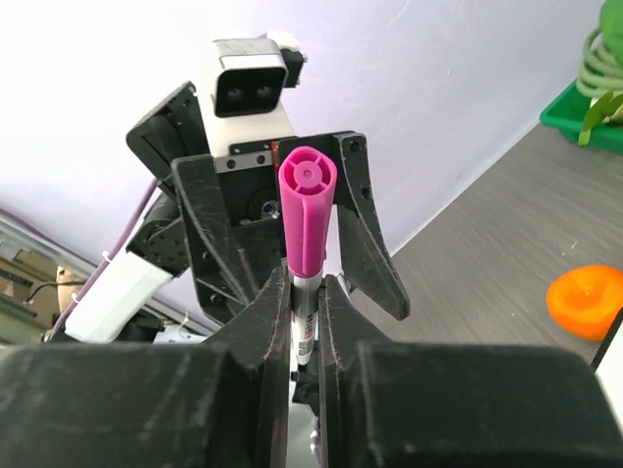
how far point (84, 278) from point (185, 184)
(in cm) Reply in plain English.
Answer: Between point (84, 278) and point (185, 184), the distance is 63.9 cm.
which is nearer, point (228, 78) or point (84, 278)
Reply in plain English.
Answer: In this photo, of point (228, 78) and point (84, 278), the one closer to the camera is point (228, 78).
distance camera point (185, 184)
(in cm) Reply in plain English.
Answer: Seen from the camera, point (185, 184) lies at a depth of 21.1 cm.
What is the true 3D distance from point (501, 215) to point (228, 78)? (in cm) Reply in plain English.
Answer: The distance of point (501, 215) from point (228, 78) is about 52.9 cm.
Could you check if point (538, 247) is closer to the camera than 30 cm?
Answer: No
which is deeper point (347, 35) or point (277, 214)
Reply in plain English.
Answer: Checking point (347, 35) against point (277, 214), the farther from the camera turns out to be point (347, 35).
